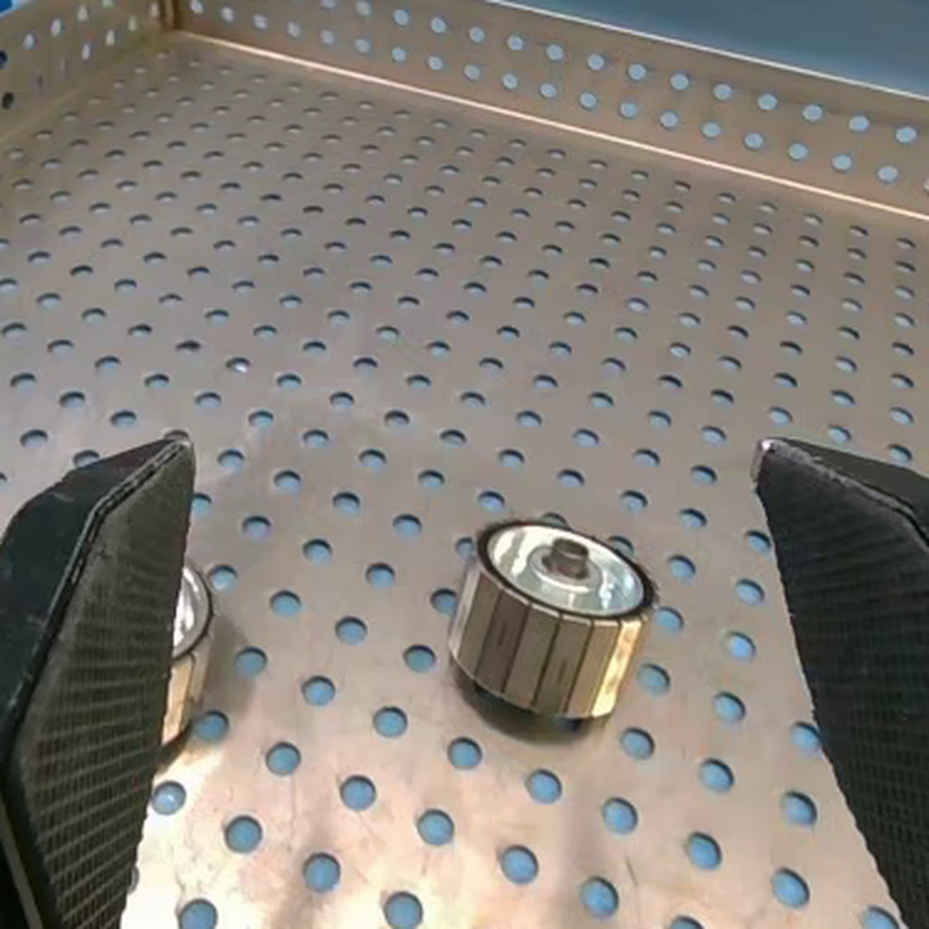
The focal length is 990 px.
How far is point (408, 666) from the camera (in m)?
0.199
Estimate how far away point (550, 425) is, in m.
0.247
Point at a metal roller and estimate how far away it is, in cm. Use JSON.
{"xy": [547, 634], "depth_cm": 18.1}
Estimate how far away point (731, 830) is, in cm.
17.4
